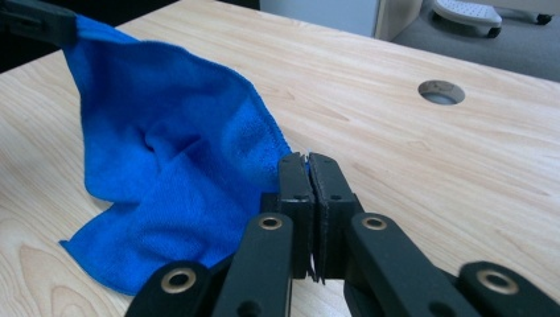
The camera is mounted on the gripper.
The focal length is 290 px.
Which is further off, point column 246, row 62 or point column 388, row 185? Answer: point column 246, row 62
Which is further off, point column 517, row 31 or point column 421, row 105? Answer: point column 517, row 31
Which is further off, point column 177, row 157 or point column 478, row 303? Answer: point column 177, row 157
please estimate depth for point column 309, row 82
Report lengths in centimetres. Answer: 36.2
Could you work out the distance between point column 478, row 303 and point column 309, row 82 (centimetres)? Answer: 33.4
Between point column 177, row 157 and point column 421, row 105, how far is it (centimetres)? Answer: 26.1
